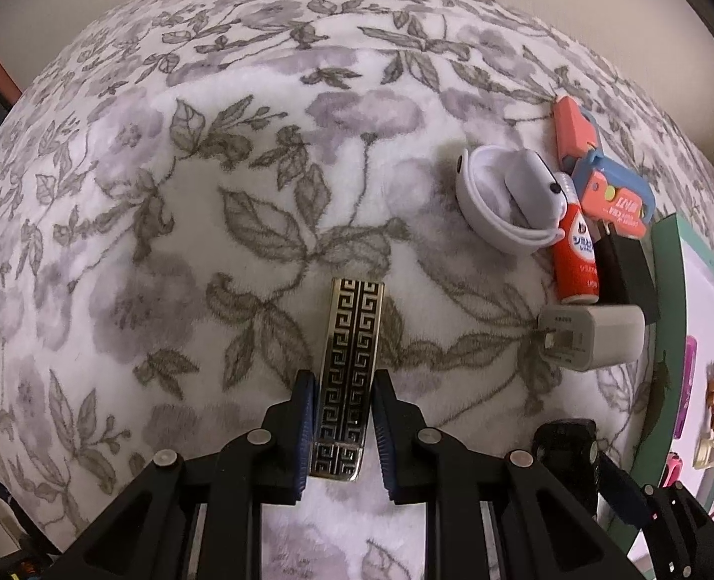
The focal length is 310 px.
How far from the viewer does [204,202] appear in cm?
14.0

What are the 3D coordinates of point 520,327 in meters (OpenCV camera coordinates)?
(0.080, 0.017, 0.134)

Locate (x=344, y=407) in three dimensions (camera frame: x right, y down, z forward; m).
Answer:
(-0.005, 0.045, 0.112)

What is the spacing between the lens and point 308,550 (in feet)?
0.340

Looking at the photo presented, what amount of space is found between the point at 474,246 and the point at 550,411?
0.094 m

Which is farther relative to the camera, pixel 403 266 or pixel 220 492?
pixel 403 266

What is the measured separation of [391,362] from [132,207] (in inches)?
6.47

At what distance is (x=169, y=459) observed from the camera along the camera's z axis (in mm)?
60

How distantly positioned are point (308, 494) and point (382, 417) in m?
0.060

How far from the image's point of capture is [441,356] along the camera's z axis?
5.09 inches

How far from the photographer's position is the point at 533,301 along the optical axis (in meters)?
0.137

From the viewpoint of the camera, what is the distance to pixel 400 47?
177mm

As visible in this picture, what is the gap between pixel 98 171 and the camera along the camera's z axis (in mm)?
144

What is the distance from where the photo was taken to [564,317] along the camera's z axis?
113mm

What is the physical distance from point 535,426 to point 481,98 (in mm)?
203

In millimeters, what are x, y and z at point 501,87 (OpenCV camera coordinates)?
(110, -151, 174)

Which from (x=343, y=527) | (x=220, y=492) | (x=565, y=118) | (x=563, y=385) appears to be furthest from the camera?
(x=565, y=118)

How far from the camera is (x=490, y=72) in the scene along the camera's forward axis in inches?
6.98

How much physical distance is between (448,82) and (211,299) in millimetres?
201

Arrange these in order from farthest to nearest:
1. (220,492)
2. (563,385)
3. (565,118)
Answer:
(565,118) > (563,385) > (220,492)

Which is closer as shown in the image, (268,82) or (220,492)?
(220,492)

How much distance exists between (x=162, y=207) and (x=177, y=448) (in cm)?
12.5
